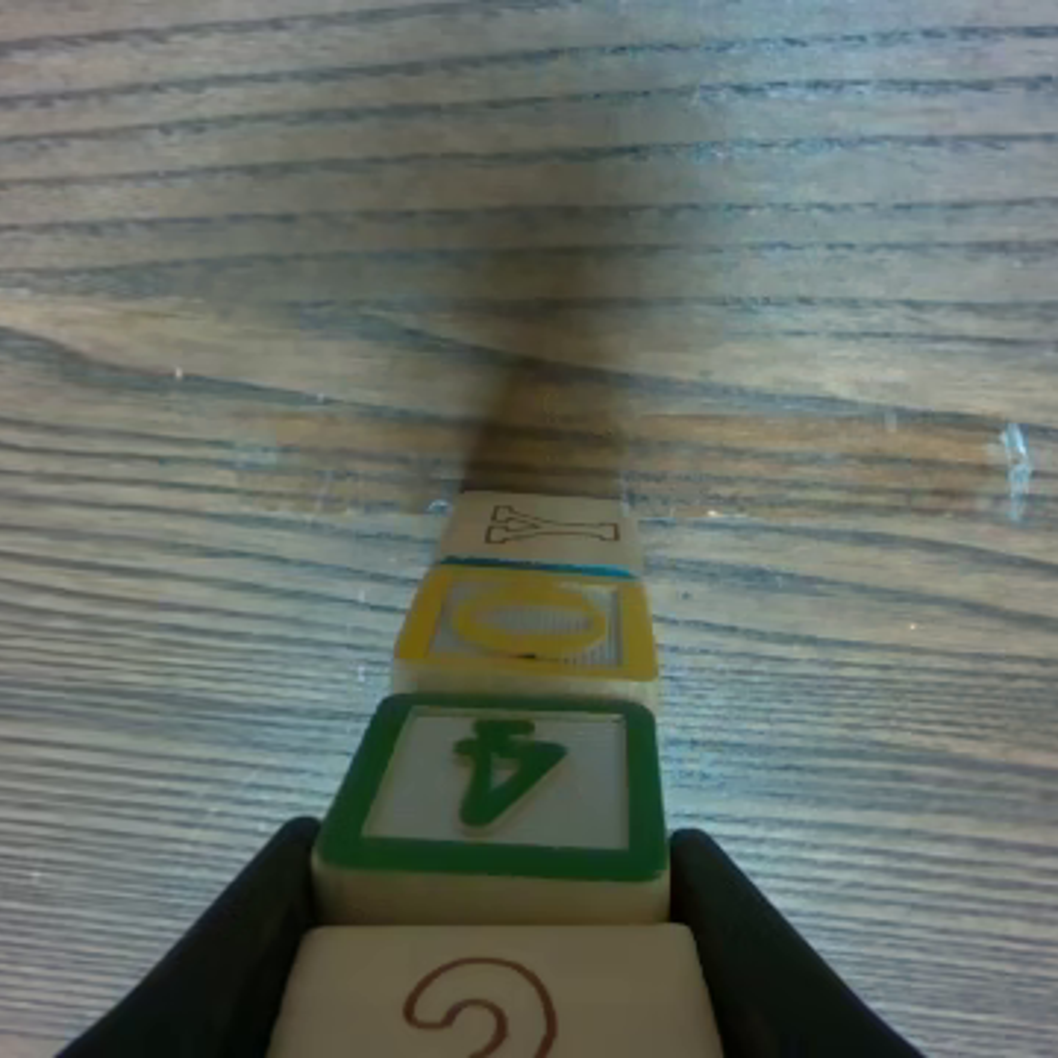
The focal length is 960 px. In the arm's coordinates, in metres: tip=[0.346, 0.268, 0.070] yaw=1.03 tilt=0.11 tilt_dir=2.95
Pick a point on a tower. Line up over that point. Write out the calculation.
Tower: at (527, 627)
Going straight down, the gripper lands at: (544, 587)
Gap right in the picture: about -0.001 m
Gap up in the picture: about 0.015 m, ignoring height (the point only appears below the landing spot because of the viewpoint)
Picture right, in the arm's axes = (cos(yaw), sin(yaw)) = (cos(1.03), sin(1.03)) = (0.515, 0.857)
Picture up, in the arm's axes = (-sin(yaw), cos(yaw)) = (-0.857, 0.515)
Move = gap right * picture right + gap up * picture up = -0.001 * (0.515, 0.857) + 0.015 * (-0.857, 0.515) = (-0.013, 0.007) m
Target = tip + move = (0.346, 0.268) + (-0.013, 0.007) = (0.333, 0.275) m
Length of the move = sqrt((-0.013)^2 + 0.007^2) = 0.015 m
Lined up to begin with (within 0.02 m)? 0.015 < 0.02, so yes
